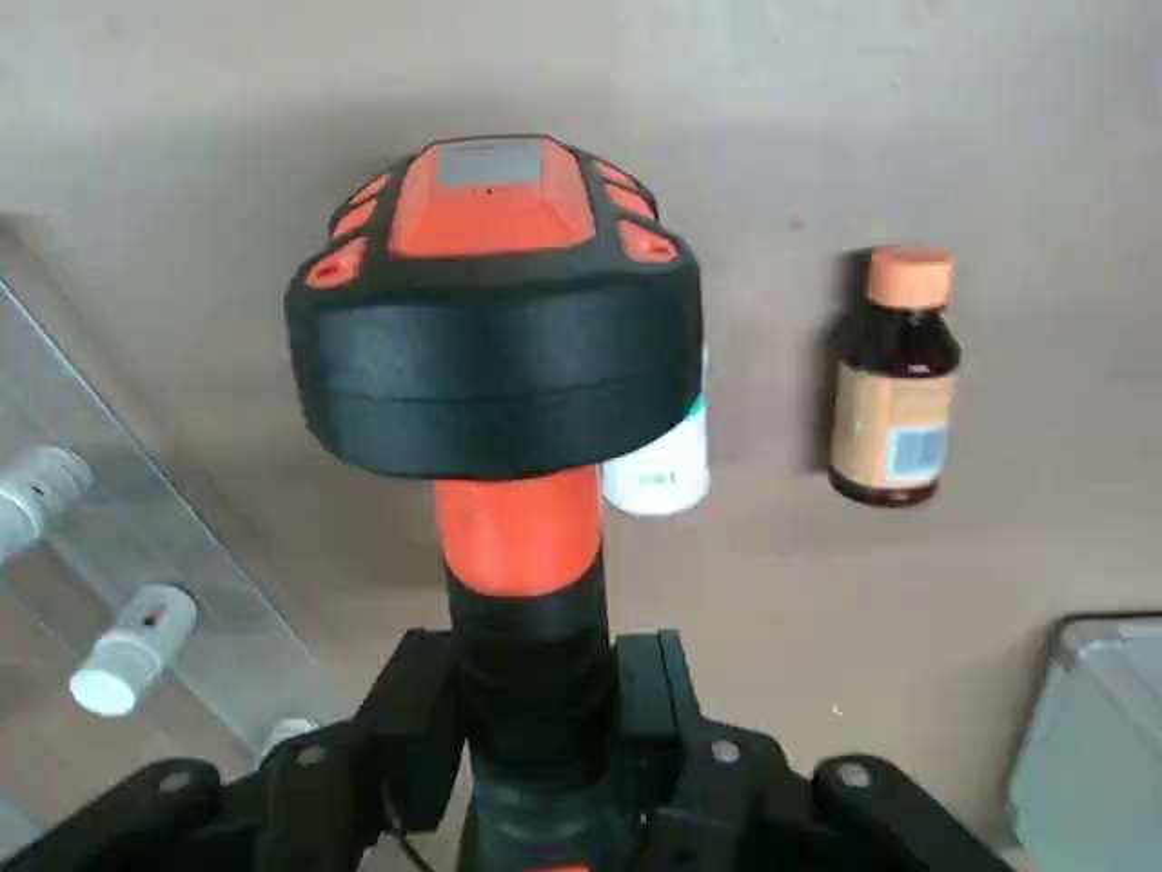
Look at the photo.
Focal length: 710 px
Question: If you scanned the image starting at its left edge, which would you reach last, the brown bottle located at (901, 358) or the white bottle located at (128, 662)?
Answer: The brown bottle.

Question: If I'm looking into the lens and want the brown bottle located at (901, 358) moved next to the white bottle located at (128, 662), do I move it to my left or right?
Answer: Right.

